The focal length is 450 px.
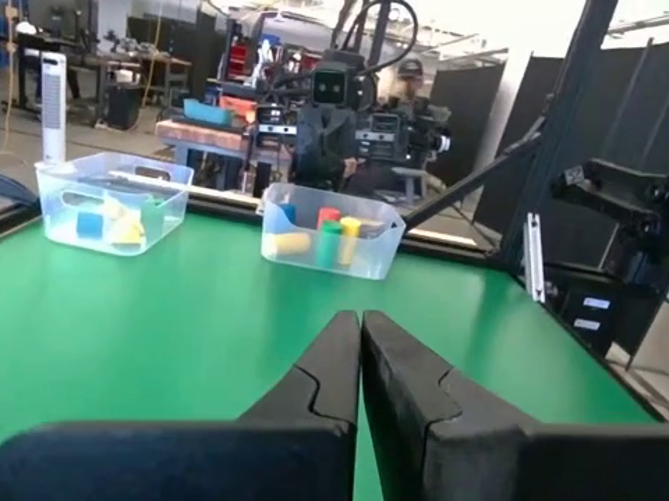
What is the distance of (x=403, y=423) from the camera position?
71 mm

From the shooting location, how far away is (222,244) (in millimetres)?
650

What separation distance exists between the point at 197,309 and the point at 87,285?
0.397 feet

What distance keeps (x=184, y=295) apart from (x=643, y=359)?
10.396ft

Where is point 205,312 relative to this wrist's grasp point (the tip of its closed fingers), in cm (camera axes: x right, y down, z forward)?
(-14.1, 4.4, 35.7)

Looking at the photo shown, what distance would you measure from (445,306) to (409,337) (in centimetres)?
53.4

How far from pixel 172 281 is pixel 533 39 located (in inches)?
156.71

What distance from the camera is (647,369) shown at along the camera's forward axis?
272.5 cm

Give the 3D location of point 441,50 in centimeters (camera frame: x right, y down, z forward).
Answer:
(98.9, -186.3, 424.0)

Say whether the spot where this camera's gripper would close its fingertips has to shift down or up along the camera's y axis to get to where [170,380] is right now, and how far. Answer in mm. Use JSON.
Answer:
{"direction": "down", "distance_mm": 85}

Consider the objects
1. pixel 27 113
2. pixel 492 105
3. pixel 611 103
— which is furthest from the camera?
pixel 27 113

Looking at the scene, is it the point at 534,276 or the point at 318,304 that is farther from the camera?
the point at 534,276

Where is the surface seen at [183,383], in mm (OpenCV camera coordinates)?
(-122, 107, 357)

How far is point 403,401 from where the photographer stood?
0.071m

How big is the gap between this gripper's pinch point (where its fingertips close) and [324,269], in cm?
52.2

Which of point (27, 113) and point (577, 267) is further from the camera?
point (27, 113)

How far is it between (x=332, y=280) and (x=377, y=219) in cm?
16.4

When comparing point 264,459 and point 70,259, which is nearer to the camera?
point 264,459

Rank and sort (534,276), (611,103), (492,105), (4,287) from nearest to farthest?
(4,287)
(534,276)
(611,103)
(492,105)

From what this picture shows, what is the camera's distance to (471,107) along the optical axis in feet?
13.777

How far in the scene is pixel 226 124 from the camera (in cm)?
186.3

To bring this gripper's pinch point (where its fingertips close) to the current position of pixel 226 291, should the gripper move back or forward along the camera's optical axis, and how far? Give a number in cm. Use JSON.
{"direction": "forward", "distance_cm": 40.9}

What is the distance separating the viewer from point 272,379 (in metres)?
0.386

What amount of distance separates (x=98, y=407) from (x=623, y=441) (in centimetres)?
35.3

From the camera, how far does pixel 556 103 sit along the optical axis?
0.709 m

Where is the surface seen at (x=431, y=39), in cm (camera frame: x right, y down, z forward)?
(90.6, -198.4, 427.4)

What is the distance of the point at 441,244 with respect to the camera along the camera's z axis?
0.819 m
